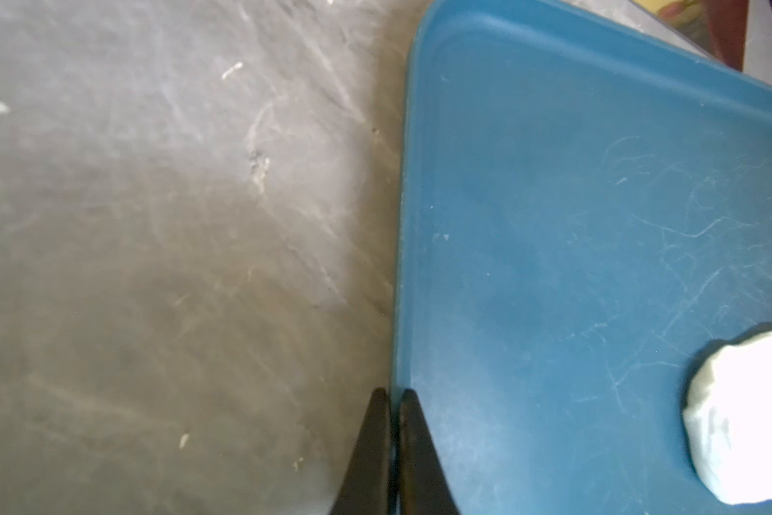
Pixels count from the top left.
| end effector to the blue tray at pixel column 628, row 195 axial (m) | 0.071 |
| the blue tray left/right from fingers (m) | 0.105 right |
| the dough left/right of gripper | right |
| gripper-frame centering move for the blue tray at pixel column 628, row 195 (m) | 0.105 right and 0.033 up |
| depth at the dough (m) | 0.151 |
